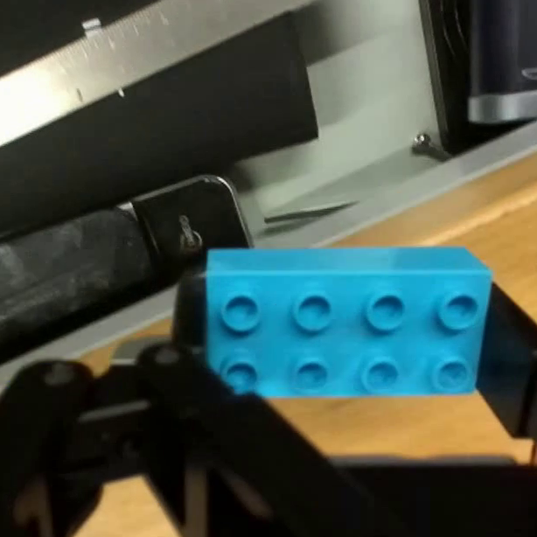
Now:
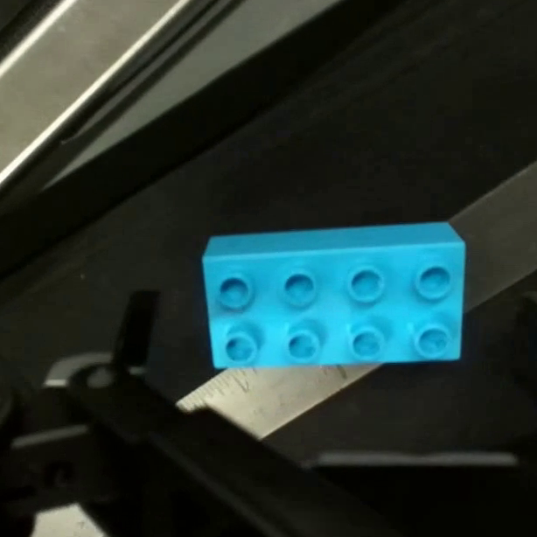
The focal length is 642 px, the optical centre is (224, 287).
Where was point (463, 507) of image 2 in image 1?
on the gripper
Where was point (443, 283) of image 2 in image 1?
moved
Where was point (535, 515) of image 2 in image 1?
on the gripper
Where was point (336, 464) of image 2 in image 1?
on the gripper
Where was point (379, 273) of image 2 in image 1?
moved
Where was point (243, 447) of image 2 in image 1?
on the gripper
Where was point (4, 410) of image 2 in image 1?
on the gripper
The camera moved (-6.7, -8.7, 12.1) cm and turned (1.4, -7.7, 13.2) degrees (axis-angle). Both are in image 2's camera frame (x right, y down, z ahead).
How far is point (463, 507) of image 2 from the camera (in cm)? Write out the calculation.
Match in image 1: it moves with the camera, so can't triangulate
Depth ≈ 8.7 cm
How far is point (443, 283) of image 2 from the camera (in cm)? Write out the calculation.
Match in image 1: it moved, so can't triangulate
Depth ≈ 14.9 cm
